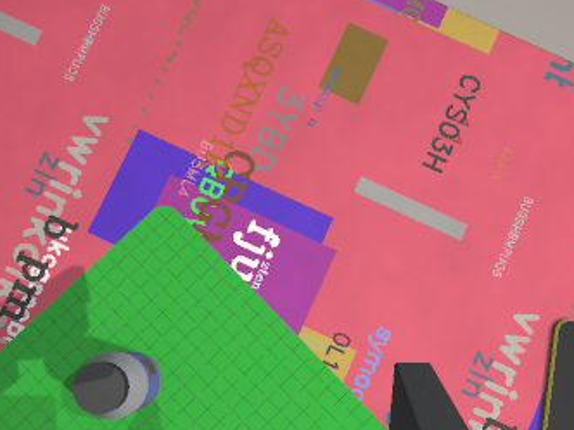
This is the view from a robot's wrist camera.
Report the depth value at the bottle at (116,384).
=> 34.8 centimetres
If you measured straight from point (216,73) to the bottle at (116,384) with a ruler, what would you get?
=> 26.7 centimetres
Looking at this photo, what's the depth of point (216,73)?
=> 51.1 centimetres
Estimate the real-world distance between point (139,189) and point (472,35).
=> 29.3 centimetres
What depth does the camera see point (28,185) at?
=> 48.3 centimetres
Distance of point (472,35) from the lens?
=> 53.0 centimetres
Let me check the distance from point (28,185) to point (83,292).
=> 9.4 centimetres
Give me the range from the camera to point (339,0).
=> 53.0 centimetres
